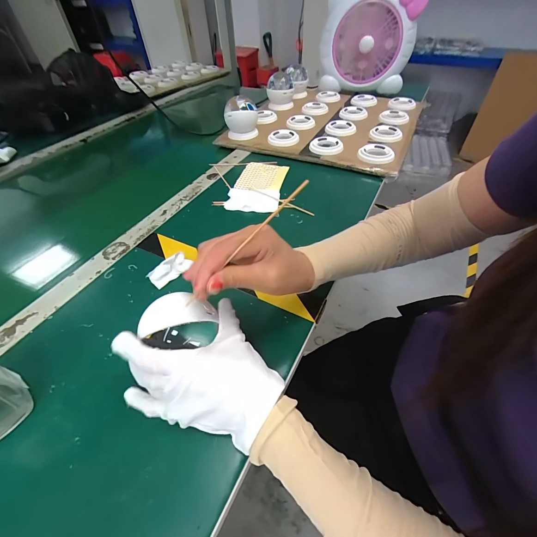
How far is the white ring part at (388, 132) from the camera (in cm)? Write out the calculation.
Edges: (369, 132), (403, 137)
Physical size ≈ 8.0 cm
Size in pixels = √((403 − 369)² + (137 − 132)²) = 34 px
Focal length ≈ 280 px
Depth = focal length × physical size / size in pixels = 280 × 8.0 / 34 = 65.9 cm
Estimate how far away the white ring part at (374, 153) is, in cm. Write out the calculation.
Edges: (357, 153), (394, 155)
Physical size ≈ 7.8 cm
Size in pixels = √((394 − 357)² + (155 − 153)²) = 37 px
Depth = focal length × physical size / size in pixels = 280 × 7.8 / 37 = 59.0 cm
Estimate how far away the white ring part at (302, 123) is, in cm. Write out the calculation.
Edges: (286, 123), (315, 121)
Physical size ≈ 7.5 cm
Size in pixels = √((315 − 286)² + (123 − 121)²) = 29 px
Depth = focal length × physical size / size in pixels = 280 × 7.5 / 29 = 72.4 cm
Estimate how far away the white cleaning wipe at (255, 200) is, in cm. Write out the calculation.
Edges: (224, 202), (279, 204)
Physical size ≈ 10.0 cm
Size in pixels = √((279 − 224)² + (204 − 202)²) = 55 px
Depth = focal length × physical size / size in pixels = 280 × 10.0 / 55 = 50.9 cm
